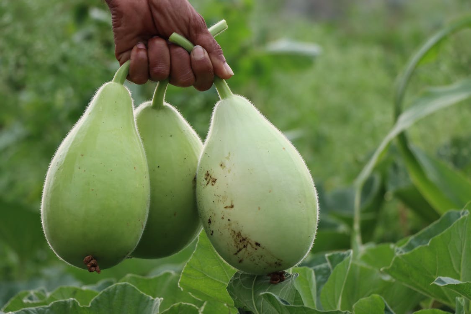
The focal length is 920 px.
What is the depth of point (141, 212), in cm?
97.5
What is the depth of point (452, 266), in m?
1.12
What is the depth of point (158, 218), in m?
1.03
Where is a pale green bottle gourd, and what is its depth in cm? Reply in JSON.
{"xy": [253, 189], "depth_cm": 95.6}
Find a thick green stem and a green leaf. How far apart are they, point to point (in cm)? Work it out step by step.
Thick green stem: pixel (189, 47), depth ≈ 105.1 cm
Green leaf: pixel (207, 274), depth ≈ 111.7 cm
Offset in the image plane ≈ 26.9 cm
Depth offset = 111.7 − 105.1 = 6.6 cm
Straight-line distance = √(offset in the image plane² + depth offset²) = √(26.9² + 6.6²) = 27.7 cm
